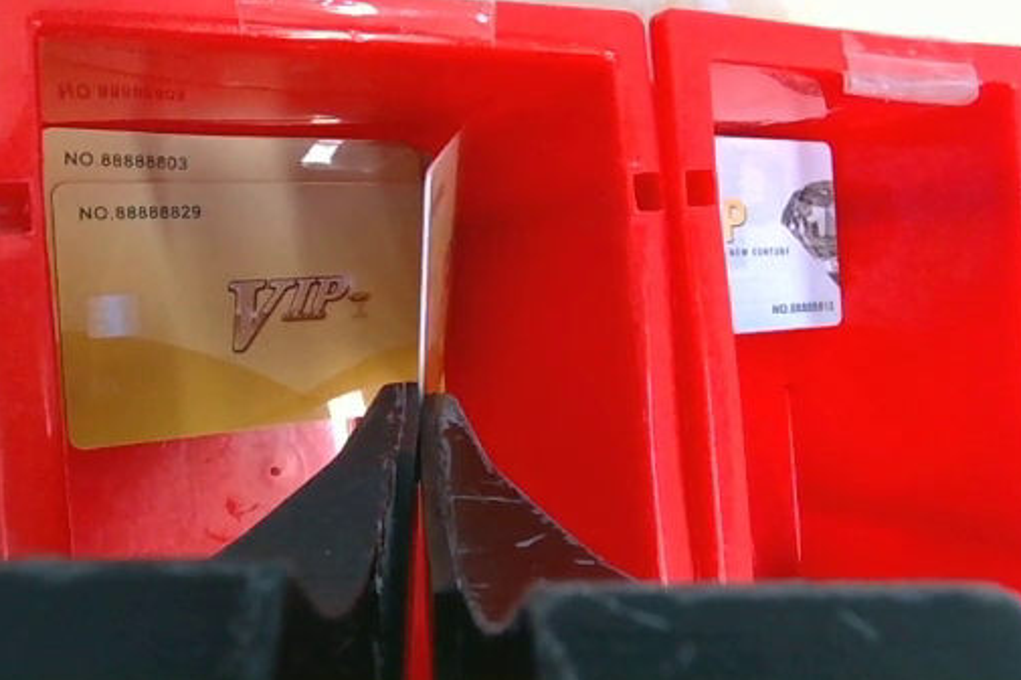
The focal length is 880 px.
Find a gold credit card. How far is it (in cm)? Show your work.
Pixel: (237, 270)
Edges: (231, 139), (251, 426)
Size in pixels = sqrt((251 - 231)^2 + (426 - 139)^2) = 288 px
True size: about 6.3 cm
Distance = focal length * true size / size in pixels = 880 * 6.3 / 288 = 19.2 cm
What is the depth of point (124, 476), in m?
0.195
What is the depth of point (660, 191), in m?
0.168
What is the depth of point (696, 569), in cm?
16.6
